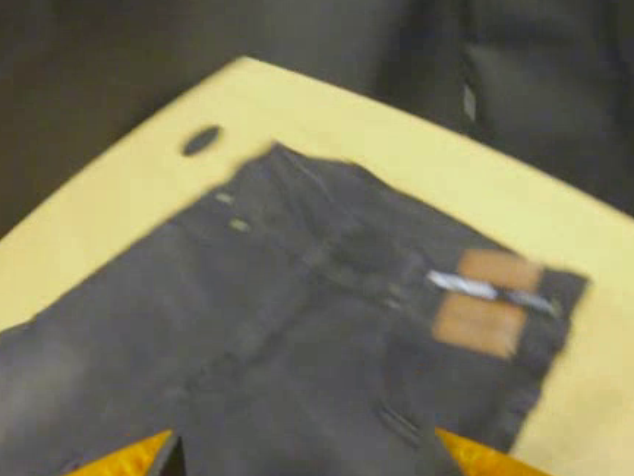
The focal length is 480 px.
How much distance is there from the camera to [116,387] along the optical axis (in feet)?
1.069

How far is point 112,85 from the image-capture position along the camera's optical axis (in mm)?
588

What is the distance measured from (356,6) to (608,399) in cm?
75.0

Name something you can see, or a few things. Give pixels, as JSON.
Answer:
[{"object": "jeans", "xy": [251, 369]}]

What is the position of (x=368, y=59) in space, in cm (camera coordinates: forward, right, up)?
(75.1, 9.0, 34.8)

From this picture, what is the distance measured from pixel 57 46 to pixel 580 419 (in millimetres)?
702

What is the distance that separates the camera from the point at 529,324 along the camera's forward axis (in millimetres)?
254

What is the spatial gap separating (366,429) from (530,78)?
2.529ft

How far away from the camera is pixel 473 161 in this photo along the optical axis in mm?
346

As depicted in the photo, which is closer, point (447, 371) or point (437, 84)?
point (447, 371)

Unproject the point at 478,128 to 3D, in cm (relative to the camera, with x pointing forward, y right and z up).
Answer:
(89.5, 32.9, 25.4)

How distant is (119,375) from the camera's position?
332 millimetres

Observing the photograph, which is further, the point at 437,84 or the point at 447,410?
the point at 437,84

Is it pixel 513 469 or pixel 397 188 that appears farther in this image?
pixel 397 188

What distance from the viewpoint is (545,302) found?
25.7 centimetres

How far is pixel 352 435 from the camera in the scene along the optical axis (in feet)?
0.826

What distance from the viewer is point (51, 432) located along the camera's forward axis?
309 millimetres

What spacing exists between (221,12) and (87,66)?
0.218 m
